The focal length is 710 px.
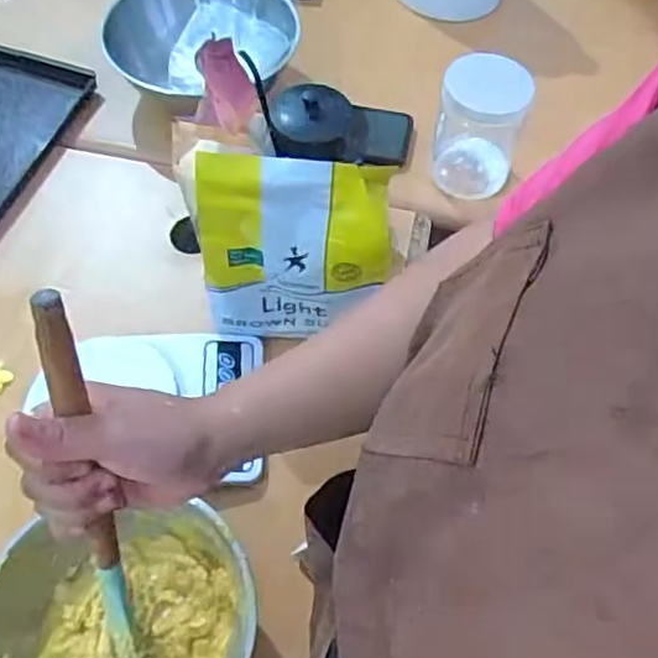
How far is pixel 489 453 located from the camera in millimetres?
226

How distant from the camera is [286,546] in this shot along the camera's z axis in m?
0.605

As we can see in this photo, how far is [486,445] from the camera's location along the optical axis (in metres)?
0.227

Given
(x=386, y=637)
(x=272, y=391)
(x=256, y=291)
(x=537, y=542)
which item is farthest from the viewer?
(x=256, y=291)

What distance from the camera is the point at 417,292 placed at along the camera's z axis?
1.368 ft

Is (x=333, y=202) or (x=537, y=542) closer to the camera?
(x=537, y=542)

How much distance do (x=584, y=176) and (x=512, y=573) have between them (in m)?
0.133

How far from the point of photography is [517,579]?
0.689 ft

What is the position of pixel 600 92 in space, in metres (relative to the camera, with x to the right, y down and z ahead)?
(0.368, -0.321, 0.926)

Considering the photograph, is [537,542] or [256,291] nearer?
[537,542]

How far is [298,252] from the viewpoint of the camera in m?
0.584

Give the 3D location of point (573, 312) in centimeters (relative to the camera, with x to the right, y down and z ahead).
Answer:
(7.6, -0.5, 21.9)

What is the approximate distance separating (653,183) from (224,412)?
0.258 meters

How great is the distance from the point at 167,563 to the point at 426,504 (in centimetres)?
36.6

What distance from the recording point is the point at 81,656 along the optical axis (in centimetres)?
52.9

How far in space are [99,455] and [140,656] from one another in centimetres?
17.0

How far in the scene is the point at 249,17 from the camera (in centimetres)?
83.4

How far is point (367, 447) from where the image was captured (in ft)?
1.025

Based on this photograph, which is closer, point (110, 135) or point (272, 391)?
point (272, 391)

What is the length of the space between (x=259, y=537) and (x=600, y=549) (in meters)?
0.444

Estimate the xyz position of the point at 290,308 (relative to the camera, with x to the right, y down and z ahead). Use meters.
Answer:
(-0.035, -0.019, 0.645)

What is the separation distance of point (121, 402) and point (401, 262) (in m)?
0.410

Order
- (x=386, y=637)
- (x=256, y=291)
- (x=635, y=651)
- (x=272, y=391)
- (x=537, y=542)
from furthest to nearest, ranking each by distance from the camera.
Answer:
1. (x=256, y=291)
2. (x=272, y=391)
3. (x=386, y=637)
4. (x=537, y=542)
5. (x=635, y=651)
